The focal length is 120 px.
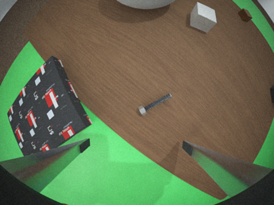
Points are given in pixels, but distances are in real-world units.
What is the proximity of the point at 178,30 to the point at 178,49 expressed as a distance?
1.28 inches

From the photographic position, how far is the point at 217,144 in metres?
0.135

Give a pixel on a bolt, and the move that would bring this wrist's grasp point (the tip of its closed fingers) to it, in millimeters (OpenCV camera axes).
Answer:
(154, 104), offset (20, -47, 4)

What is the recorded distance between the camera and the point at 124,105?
13.6 centimetres

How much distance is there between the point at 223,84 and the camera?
13.6 cm

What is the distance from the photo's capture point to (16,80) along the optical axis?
0.140 m

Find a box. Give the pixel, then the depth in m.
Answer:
(47, 110), 0.114 m

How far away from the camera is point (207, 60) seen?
0.136m

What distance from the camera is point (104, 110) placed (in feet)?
0.446

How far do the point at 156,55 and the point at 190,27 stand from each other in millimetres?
78

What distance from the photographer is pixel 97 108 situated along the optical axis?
0.446ft

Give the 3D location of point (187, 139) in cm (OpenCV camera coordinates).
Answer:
(6.5, 4.8, 13.5)

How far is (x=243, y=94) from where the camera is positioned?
13.5cm

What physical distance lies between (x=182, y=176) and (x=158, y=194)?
0.159 feet

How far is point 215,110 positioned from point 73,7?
0.955 feet

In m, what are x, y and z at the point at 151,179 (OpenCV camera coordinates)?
(0.020, 0.109, 0.138)

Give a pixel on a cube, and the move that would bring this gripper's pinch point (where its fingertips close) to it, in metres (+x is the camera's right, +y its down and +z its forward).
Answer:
[203,17], offset (0.090, -0.164, -0.016)
